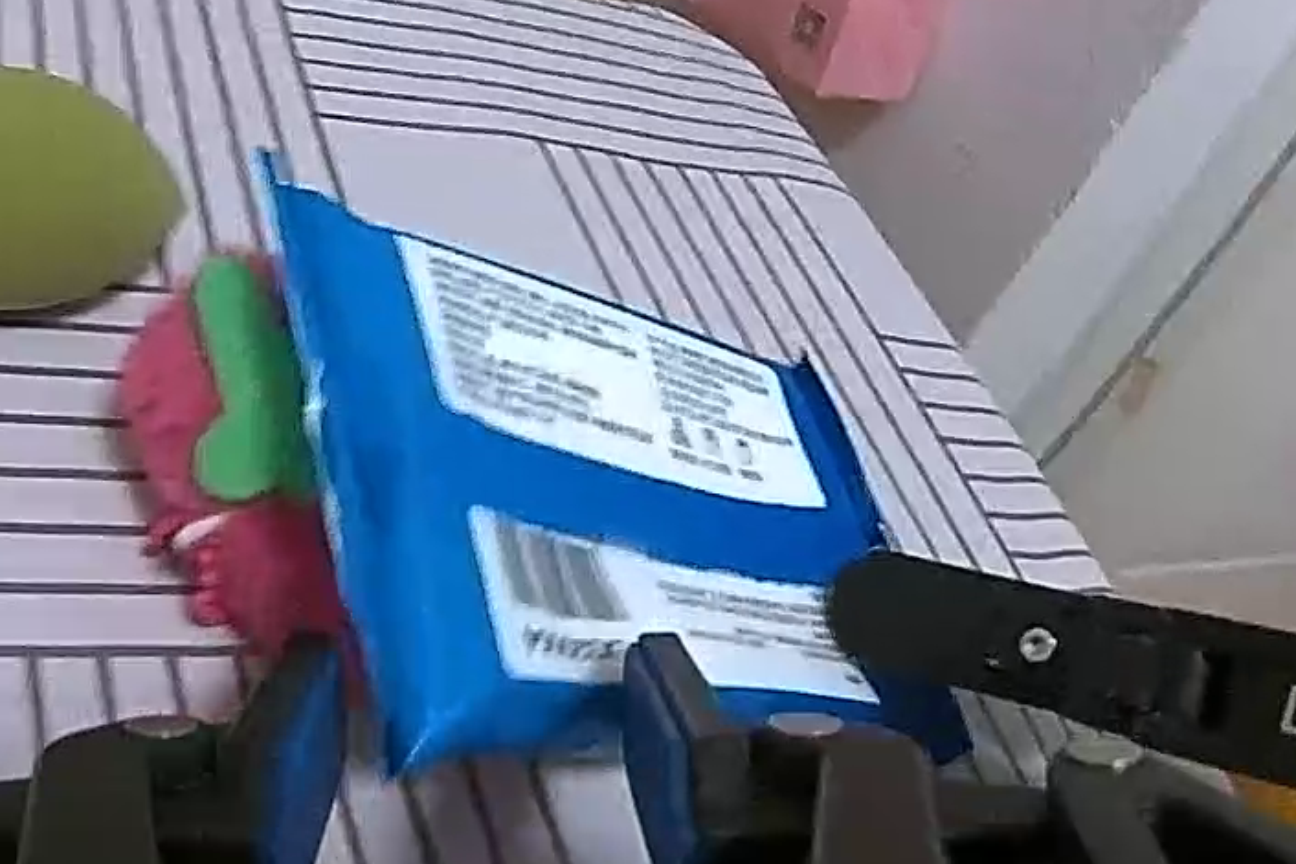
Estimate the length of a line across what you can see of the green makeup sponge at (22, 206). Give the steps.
Actual span ≈ 4.0 cm
Opposite edges: (22, 68), (22, 310)
Span in pixels = 310 - 68 = 242 px
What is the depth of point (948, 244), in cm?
82.7
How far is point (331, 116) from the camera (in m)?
0.301
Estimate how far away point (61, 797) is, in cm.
9.4
